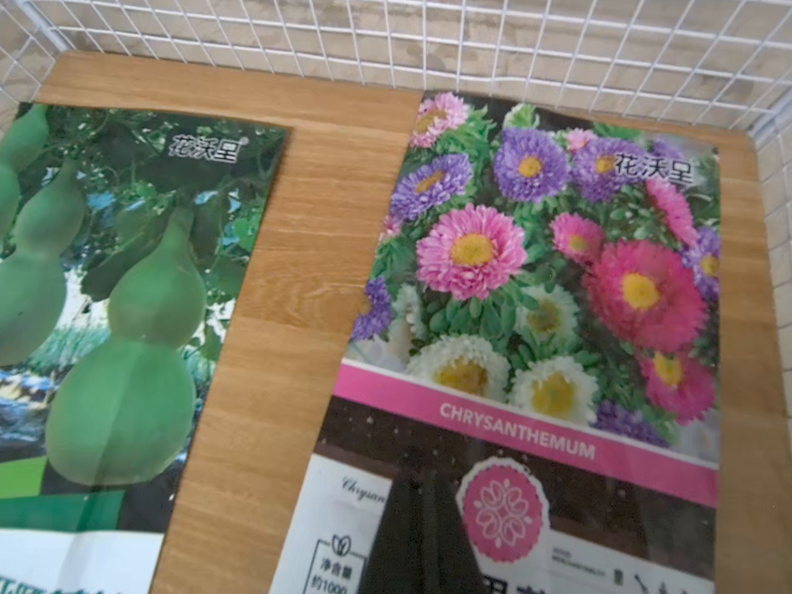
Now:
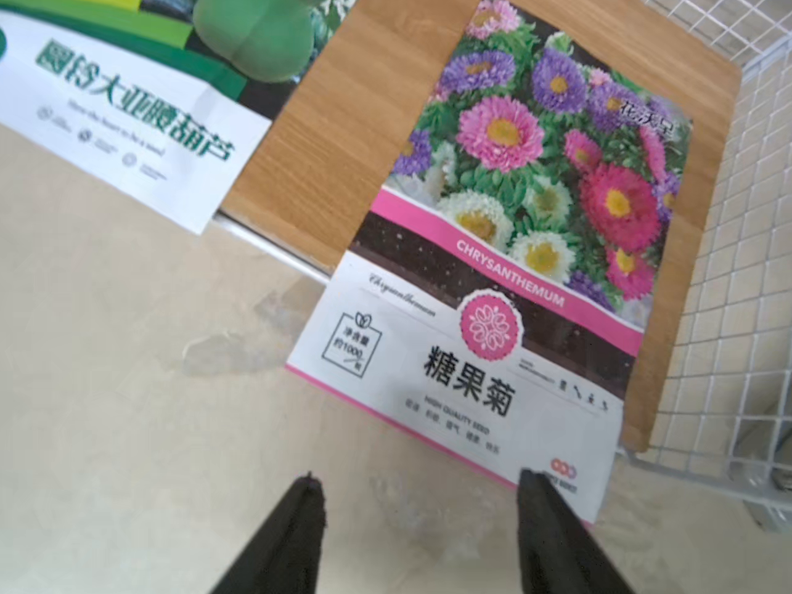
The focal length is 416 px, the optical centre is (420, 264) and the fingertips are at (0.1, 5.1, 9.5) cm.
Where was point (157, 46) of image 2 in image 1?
[10, 505]
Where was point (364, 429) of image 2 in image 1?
out of view
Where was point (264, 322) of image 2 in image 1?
out of view
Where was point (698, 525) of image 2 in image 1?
out of view
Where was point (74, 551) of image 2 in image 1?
out of view
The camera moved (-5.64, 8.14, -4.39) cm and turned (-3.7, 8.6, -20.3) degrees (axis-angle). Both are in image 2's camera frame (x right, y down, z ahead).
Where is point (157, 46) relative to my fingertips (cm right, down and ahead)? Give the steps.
Same point in image 1: (10, 505)
Lens distortion: small
Corrected for the turn = (10, 505) rotated by (3.7, -8.6, 20.3) degrees = (-190, 321)
Disparity in x = -190 - 157 = -347 px
Pixels from centre = -190 - 420 = -610 px
Depth = (focal length * move right - pixels from centre * move ahead) / disparity = (416 * (-5.64) - (-610) * (-4.39)) / (-347) = (-2346.24 - 2677.9) / (-347) = -5024.14 / (-347) = 14.5 cm
Right of the camera ~ -9.2 cm
Down from the camera ~ -7.1 cm
Offset = (right, down, depth) - fingertips = (-9.2, -7.1, 14.5) - (0.1, 5.1, 9.5) = (-9.3, -12.2, 5.0) cm
Would the fingertips close on that exact spot? no
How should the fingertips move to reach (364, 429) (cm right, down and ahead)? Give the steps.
Same point in image 1: out of view, so can't triangulate
Depth by eye ~ 14.9 cm
Right of the camera ~ -2.0 cm
Down from the camera ~ 5.5 cm
Offset = (right, down, depth) - fingertips = (-2.0, 5.5, 14.9) - (0.1, 5.1, 9.5) = (-2.1, 0.4, 5.4) cm
Would the fingertips close on that exact spot? no
